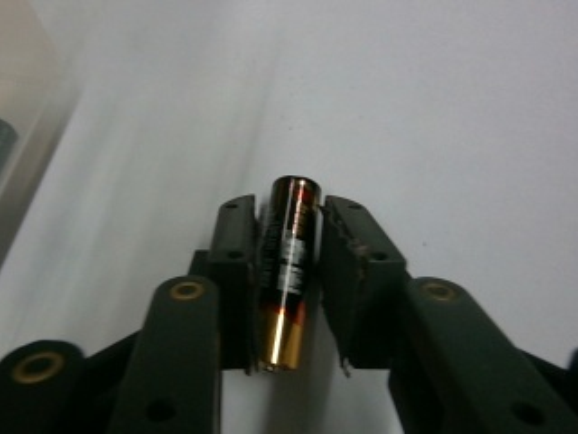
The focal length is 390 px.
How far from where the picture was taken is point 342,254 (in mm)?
80

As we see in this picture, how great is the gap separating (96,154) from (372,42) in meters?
0.104

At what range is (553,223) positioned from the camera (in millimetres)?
120

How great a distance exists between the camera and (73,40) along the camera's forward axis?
0.140m

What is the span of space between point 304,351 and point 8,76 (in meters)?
0.139

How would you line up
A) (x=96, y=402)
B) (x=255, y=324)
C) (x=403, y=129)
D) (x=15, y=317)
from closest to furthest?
1. (x=96, y=402)
2. (x=255, y=324)
3. (x=15, y=317)
4. (x=403, y=129)

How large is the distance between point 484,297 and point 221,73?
108mm

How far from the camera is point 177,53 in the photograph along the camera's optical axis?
139 millimetres

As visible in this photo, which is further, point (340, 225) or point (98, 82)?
point (98, 82)

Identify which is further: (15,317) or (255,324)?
(15,317)

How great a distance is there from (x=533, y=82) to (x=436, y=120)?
0.125ft

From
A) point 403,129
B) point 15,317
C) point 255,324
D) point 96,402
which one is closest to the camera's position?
point 96,402

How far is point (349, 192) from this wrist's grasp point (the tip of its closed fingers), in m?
0.025

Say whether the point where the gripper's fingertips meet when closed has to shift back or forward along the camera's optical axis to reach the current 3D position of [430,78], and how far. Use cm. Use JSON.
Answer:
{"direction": "forward", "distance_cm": 2.4}

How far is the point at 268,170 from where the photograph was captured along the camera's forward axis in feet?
0.401

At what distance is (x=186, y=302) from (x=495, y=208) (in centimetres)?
9.7

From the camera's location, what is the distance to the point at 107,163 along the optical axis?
0.397 ft

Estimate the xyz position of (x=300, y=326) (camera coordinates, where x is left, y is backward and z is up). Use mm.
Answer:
(-2, -85, -23)

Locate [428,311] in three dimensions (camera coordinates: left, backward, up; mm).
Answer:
(-22, -65, -15)

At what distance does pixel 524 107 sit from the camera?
0.135 meters

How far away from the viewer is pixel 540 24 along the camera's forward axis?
0.149 meters

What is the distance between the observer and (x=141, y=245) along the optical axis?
0.111 meters

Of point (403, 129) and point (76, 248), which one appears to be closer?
point (76, 248)

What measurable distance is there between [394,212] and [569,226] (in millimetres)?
50

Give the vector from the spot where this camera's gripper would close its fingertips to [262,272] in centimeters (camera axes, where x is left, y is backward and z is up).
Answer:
(0.5, 2.8, -0.5)

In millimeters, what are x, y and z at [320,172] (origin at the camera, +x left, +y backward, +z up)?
(-9, -123, 14)

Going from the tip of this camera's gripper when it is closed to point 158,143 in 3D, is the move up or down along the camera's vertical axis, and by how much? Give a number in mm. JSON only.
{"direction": "up", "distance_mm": 31}
